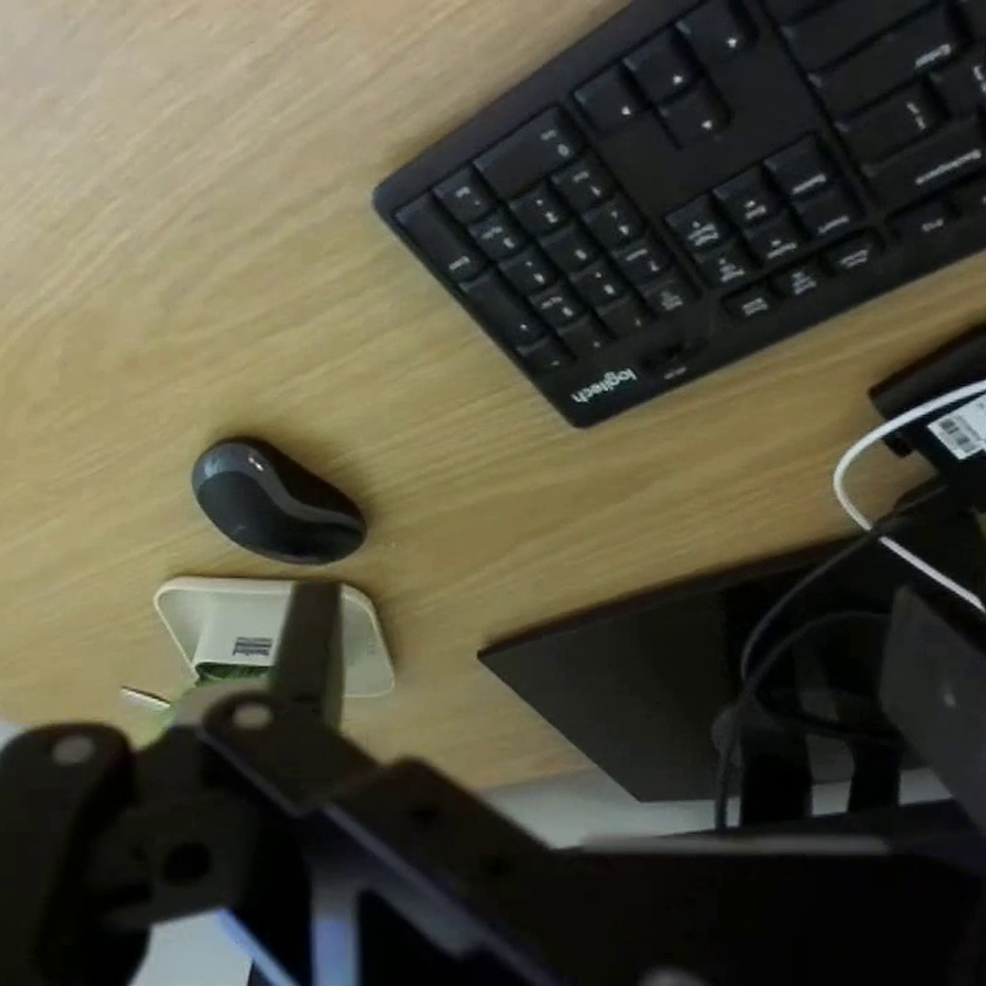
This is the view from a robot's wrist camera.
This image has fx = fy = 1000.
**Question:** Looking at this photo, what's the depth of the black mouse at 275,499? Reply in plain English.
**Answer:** Seen from the camera, the black mouse at 275,499 lies at a depth of 20.3 in.

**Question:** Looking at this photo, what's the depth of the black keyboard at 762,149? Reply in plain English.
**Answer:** Seen from the camera, the black keyboard at 762,149 lies at a depth of 13.6 in.

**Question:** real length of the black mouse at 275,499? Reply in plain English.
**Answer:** A ruler laid along the black mouse at 275,499 would read about 3.8 in.

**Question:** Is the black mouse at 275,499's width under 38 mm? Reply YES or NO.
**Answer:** NO

